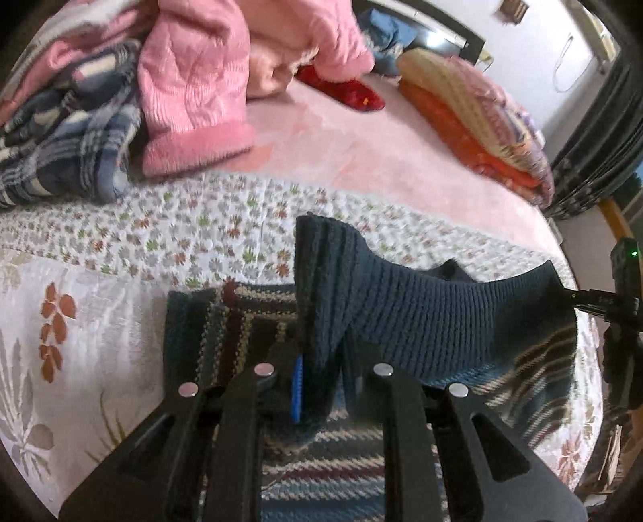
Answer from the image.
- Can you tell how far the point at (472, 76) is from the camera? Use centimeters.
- 46 cm
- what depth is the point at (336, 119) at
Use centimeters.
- 45 cm
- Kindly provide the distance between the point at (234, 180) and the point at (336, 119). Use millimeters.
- 304 mm
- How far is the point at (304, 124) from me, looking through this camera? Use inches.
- 16 in
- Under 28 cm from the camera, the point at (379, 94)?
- no
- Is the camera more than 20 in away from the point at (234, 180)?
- no
